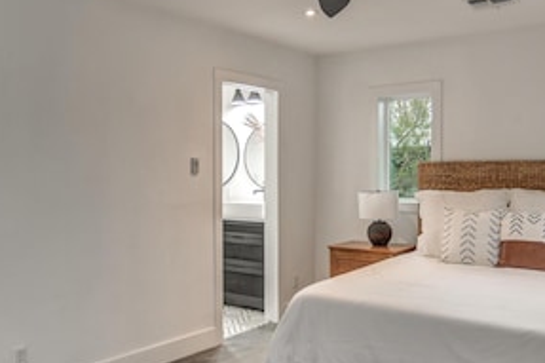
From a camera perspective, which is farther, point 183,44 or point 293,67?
point 293,67

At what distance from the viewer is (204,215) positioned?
14.9 ft

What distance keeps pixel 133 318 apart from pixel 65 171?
3.65 feet

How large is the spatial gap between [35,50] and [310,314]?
2.16m

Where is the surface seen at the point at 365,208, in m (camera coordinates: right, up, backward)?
(0.79, -0.22, -5.05)

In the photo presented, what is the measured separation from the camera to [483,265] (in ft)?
13.2

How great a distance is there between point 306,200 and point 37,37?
118 inches

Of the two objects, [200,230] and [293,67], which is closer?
[200,230]

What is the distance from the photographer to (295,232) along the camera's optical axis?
5561mm

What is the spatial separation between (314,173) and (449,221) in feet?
5.87

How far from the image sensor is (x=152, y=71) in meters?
4.11

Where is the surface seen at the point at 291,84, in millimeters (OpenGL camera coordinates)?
(176, 893, -5449)

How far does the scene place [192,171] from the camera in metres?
4.44

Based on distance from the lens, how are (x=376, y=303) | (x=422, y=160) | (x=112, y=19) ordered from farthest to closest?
1. (x=422, y=160)
2. (x=112, y=19)
3. (x=376, y=303)

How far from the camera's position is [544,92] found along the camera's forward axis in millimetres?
4581

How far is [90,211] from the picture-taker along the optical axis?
148 inches

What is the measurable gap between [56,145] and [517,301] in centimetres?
271

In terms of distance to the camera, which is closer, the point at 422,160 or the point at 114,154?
the point at 114,154

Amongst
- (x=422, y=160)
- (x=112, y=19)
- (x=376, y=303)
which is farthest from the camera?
(x=422, y=160)

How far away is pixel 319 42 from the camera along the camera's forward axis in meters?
5.19

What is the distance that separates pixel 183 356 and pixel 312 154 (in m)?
2.33

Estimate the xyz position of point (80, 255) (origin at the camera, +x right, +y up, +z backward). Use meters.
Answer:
(-1.19, -0.46, -3.70)

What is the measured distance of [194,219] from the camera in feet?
14.7
